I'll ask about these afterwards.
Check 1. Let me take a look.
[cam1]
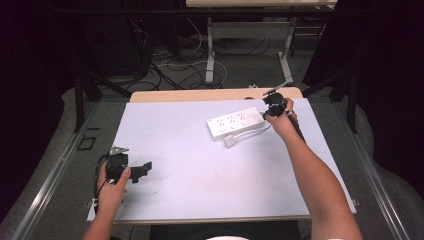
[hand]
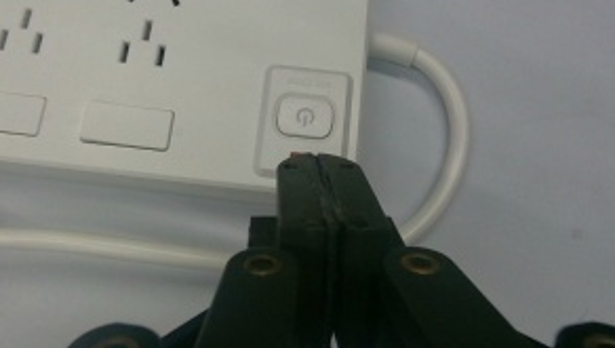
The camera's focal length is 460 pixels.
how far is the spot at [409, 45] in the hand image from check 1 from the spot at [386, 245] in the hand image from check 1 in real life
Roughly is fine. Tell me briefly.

About 12 centimeters, straight-line.

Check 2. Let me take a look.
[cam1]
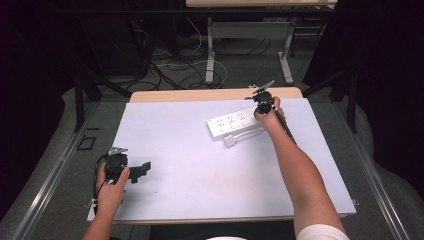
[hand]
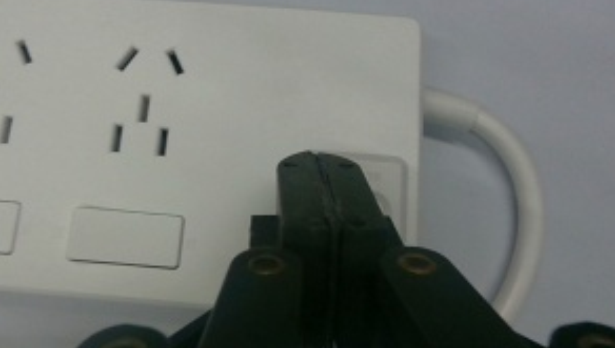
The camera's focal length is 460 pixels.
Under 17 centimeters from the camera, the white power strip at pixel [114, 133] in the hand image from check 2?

yes

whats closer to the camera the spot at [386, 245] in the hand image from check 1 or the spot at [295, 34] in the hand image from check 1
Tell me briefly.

The spot at [386, 245] in the hand image from check 1 is in front.

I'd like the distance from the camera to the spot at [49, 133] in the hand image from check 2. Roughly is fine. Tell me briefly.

It's 12 centimeters away.

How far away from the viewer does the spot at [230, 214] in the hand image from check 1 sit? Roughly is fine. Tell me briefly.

The depth is 17 centimeters.

